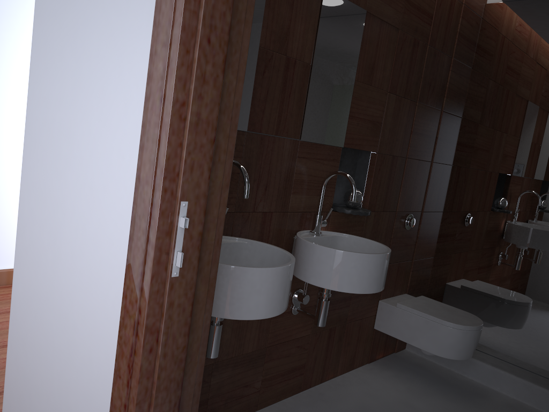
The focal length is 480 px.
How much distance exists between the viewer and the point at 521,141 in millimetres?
2889

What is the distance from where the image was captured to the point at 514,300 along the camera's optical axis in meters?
2.91

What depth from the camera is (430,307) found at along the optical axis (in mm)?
2786

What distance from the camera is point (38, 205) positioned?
1.30 meters

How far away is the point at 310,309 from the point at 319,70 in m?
1.14

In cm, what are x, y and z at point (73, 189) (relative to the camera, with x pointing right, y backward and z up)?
(-49, -115, 4)

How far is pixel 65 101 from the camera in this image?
119 cm

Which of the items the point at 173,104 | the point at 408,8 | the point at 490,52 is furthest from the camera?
the point at 490,52

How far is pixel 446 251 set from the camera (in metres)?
3.20

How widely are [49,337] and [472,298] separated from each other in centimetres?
264

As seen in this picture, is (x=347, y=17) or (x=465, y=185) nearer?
(x=347, y=17)

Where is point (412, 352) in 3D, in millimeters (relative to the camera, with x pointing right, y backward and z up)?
(923, -3191, -984)

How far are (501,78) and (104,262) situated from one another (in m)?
2.79

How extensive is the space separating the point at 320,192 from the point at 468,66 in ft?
5.22

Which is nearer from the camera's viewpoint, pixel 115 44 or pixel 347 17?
pixel 115 44

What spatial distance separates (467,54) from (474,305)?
1.60 m

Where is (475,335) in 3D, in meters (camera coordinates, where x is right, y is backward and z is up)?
(1.09, -2.57, -0.70)

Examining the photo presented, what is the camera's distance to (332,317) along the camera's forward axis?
2.52 meters

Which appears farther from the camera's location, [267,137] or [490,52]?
[490,52]

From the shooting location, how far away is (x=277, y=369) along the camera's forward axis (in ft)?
7.45

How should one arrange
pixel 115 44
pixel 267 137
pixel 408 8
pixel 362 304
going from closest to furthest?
pixel 115 44 < pixel 267 137 < pixel 408 8 < pixel 362 304

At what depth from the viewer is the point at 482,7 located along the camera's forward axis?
3018mm

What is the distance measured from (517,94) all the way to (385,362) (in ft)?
6.04
